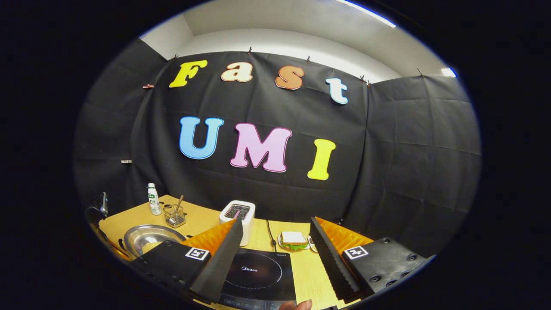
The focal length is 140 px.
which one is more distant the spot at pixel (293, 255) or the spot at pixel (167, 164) spot at pixel (167, 164)
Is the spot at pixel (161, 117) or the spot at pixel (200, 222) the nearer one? spot at pixel (200, 222)
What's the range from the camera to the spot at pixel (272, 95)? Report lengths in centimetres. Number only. 84.7
